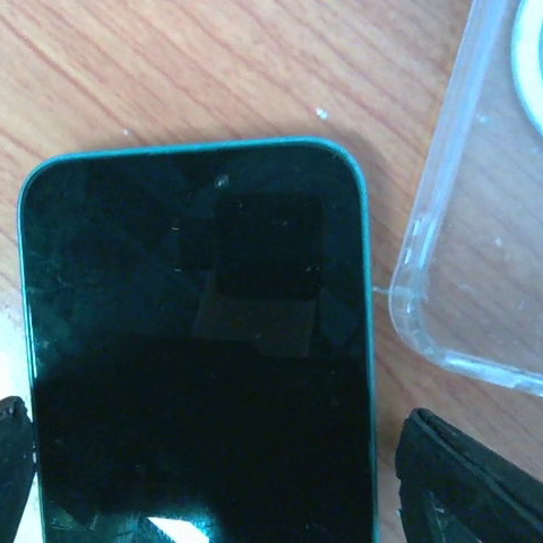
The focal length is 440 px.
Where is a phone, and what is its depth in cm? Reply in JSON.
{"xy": [196, 276], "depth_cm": 9.1}
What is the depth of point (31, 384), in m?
0.093
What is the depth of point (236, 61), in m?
0.097
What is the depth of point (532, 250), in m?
0.096
